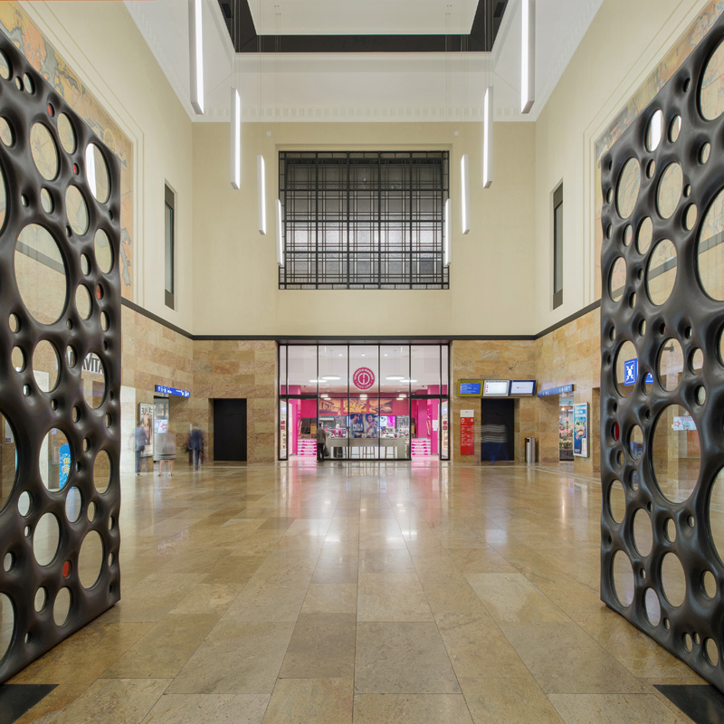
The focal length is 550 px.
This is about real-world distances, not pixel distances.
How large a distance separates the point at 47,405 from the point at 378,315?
19497 mm

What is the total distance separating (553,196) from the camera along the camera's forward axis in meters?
21.3

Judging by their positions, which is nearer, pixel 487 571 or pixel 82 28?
pixel 487 571

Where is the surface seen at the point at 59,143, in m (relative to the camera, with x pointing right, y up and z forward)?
(-2.19, 1.58, 3.97)

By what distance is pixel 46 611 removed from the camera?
3701 millimetres

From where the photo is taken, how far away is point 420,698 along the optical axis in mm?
3088

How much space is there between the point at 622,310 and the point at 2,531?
4.68m

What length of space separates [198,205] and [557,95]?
48.1 ft

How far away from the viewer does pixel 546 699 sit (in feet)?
10.1

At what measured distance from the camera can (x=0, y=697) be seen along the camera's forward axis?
3104mm

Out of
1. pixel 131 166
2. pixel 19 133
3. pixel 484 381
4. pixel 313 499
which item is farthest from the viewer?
pixel 484 381

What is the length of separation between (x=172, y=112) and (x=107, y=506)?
64.6 ft

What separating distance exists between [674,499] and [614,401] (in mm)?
8171

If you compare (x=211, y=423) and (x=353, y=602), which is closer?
(x=353, y=602)

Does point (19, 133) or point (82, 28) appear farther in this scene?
point (82, 28)

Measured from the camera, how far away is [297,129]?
23016 millimetres

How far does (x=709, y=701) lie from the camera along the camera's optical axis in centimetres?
304

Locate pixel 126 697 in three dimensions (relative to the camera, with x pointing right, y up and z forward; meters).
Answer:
(-1.34, -1.91, 3.12)

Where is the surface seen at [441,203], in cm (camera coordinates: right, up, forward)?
(336, 674, 2328)

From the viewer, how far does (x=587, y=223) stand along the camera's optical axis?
17.8 metres

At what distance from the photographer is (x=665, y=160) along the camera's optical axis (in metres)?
3.95

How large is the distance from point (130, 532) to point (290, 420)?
1576 centimetres

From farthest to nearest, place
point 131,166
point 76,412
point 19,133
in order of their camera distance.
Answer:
point 131,166 → point 76,412 → point 19,133
